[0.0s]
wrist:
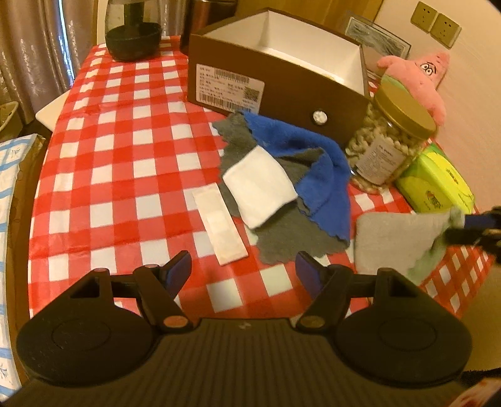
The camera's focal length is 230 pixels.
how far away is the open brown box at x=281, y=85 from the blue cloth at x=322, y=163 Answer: Approximately 4.3 inches.
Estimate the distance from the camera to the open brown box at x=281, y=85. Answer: 10.3 inches, roughly.
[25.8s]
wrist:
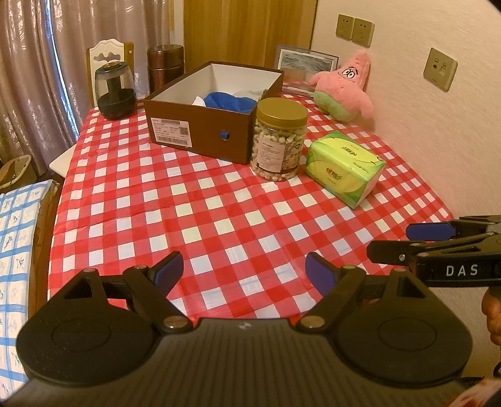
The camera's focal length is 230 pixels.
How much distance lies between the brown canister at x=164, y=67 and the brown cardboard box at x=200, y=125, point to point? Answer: It's about 11.0 inches.
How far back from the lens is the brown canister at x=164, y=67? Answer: 21.6 inches from the camera.
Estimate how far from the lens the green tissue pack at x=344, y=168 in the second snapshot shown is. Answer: I'd estimate 14.8 inches.
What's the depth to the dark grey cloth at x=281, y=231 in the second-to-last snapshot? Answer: About 9.7 inches from the camera.
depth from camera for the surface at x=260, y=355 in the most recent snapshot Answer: Roughly 1.9 inches from the viewpoint.
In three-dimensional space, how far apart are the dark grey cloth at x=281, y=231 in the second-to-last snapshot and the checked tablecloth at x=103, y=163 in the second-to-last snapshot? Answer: About 9.0 inches, straight-line.
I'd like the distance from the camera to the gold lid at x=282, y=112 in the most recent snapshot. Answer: The depth is 14.7 inches.
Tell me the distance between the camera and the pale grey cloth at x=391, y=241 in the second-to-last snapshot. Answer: Estimated at 9.2 inches.
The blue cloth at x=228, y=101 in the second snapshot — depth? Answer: 20.2 inches, roughly.
